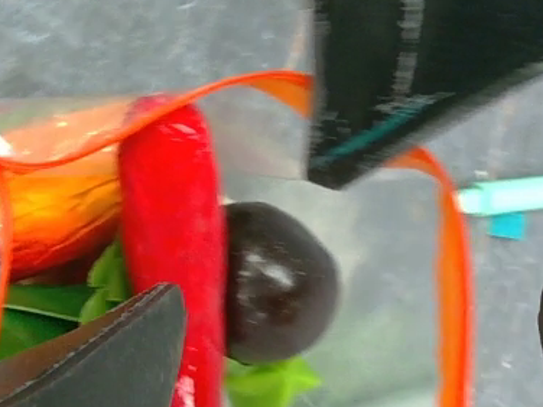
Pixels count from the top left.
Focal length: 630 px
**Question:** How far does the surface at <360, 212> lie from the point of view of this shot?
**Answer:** about 49.6 cm

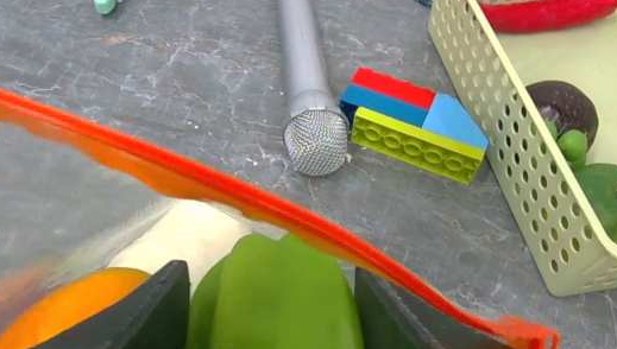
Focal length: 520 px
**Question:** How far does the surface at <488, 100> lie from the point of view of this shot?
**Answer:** about 38.5 cm

